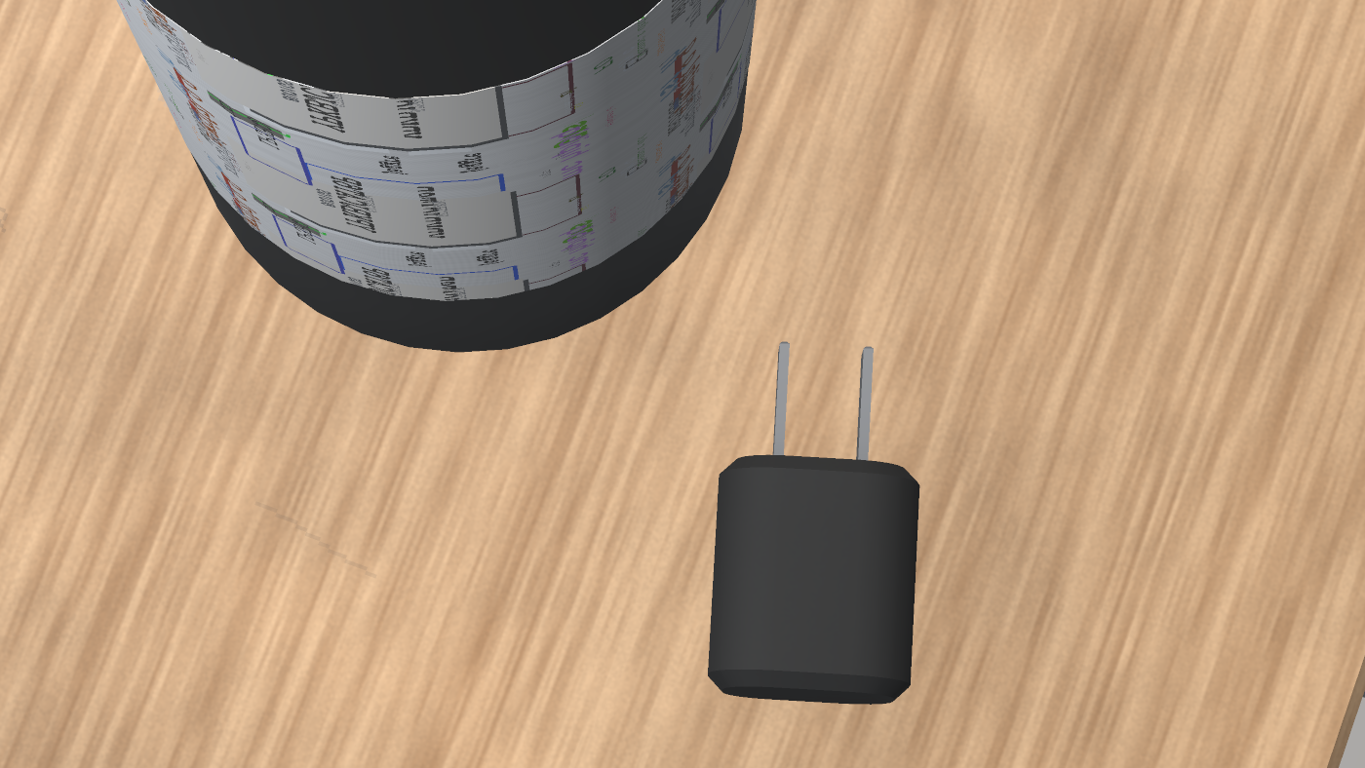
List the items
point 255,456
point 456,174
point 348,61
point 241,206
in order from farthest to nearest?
point 255,456, point 241,206, point 456,174, point 348,61

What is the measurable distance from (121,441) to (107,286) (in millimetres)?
25

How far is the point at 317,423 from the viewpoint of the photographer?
58.9cm

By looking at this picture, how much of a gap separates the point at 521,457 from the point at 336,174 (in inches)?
4.51

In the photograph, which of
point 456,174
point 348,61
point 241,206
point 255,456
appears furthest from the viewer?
point 255,456

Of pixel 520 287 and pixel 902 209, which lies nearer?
pixel 520 287

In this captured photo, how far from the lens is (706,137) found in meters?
0.54

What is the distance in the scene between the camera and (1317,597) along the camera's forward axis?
0.59 meters

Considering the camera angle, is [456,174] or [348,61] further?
[456,174]

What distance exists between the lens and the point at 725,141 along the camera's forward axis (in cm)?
56.6

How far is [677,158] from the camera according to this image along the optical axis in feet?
1.73

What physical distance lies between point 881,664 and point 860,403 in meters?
0.04

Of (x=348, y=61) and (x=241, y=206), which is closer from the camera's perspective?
(x=348, y=61)

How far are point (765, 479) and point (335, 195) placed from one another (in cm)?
9.9

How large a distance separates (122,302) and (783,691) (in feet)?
0.39

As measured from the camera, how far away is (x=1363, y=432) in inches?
23.27

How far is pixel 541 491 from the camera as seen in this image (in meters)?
0.59

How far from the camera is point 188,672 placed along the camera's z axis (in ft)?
1.91

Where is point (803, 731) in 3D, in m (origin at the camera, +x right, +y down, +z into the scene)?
(0.018, 0.053, 0.582)

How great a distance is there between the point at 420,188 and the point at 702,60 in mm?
40

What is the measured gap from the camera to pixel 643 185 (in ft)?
1.72

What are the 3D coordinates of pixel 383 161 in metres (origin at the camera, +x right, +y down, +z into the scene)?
(-0.037, -0.027, 0.470)

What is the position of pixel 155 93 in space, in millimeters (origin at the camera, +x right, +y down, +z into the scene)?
(-83, -46, 599)
